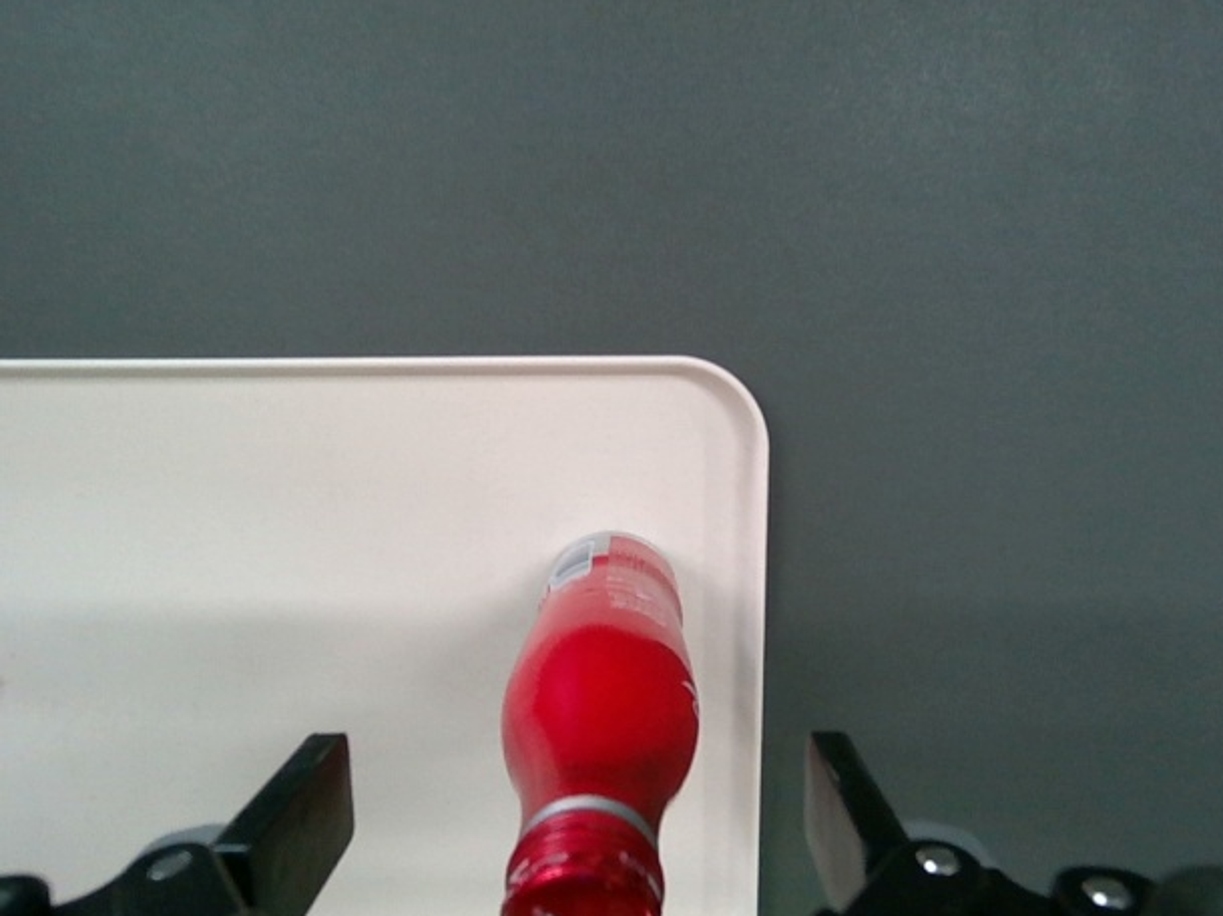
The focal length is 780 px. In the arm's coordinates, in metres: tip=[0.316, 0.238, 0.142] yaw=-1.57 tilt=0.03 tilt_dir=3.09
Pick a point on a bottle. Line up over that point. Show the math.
Bottle: pixel (599, 702)
Spot straight below the gripper: (577, 700)
Error right in the image ≈ 0.005 m
Error up in the image ≈ 0.000 m
Image right, in the arm's axes = (cos(yaw), sin(yaw)) = (cos(-1.57), sin(-1.57)) = (0.001, -1.000)
Image up, in the arm's axes = (-sin(yaw), cos(yaw)) = (1.000, 0.001)
Move = error right × image right + error up × image up = 0.005 × (0.001, -1.000) + 0.000 × (1.000, 0.001) = (0.000, -0.005) m
Target = tip + move = (0.316, 0.238) + (0.000, -0.005) = (0.316, 0.233) m
Length of the move = √(0.000² + (-0.005)²) = 0.005 m
Lined up already (within 0.02 m)? 0.005 < 0.02, so yes
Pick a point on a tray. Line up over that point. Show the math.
Tray: pixel (233, 559)
Spot straight below the gripper: (577, 700)
Error right in the image ≈ -0.145 m
Error up in the image ≈ 0.002 m
Image right, in the arm's axes = (cos(yaw), sin(yaw)) = (cos(-1.57), sin(-1.57)) = (0.001, -1.000)
Image up, in the arm's axes = (-sin(yaw), cos(yaw)) = (1.000, 0.001)
Move = error right × image right + error up × image up = -0.145 × (0.001, -1.000) + 0.002 × (1.000, 0.001) = (0.002, 0.145) m
Target = tip + move = (0.316, 0.238) + (0.002, 0.145) = (0.318, 0.383) m
Length of the move = √(0.002² + 0.145²) = 0.145 m
Lined up already (within 0.02 m)? 0.145 ≥ 0.02, so no
